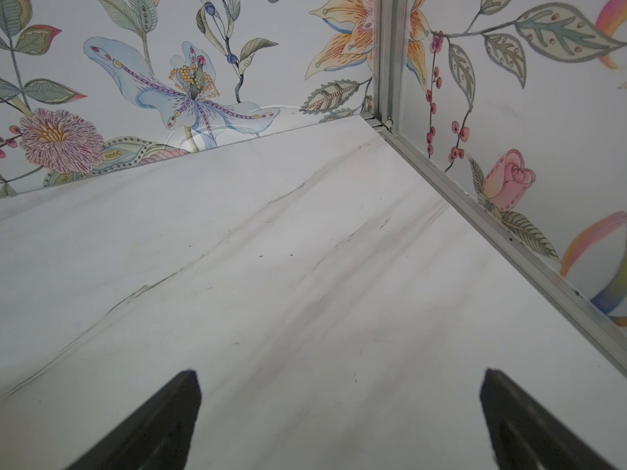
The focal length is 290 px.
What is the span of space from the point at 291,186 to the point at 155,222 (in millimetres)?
145

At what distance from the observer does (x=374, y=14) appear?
406 millimetres

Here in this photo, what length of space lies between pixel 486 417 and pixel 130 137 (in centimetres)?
50.1

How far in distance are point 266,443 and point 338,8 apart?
47.1cm

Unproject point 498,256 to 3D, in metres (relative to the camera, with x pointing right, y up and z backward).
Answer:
(0.154, -0.016, -0.230)

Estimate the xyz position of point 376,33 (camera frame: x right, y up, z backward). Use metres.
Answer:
(0.095, 0.280, -0.417)

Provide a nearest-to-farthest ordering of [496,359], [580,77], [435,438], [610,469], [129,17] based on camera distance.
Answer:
[610,469] → [435,438] → [496,359] → [580,77] → [129,17]

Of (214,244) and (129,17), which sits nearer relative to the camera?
(214,244)

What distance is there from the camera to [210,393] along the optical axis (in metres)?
0.191

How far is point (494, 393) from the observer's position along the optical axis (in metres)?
0.087

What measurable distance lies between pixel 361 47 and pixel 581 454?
1.607ft

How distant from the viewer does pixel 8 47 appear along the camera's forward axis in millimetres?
349

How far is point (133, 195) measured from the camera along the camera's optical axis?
35.8 centimetres

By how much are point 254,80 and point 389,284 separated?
1.169 feet

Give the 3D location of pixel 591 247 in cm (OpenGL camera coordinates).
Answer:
(23.7, -1.0, -22.9)

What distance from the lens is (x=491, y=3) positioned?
261 mm

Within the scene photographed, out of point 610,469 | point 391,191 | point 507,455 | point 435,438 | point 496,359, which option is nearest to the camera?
point 610,469

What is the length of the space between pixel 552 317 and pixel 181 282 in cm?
28.5

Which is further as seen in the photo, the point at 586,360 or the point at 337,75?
the point at 337,75

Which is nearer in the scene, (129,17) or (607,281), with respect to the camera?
(607,281)

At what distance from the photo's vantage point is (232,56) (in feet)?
1.341

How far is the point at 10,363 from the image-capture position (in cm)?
22.6

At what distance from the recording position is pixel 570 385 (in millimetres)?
161
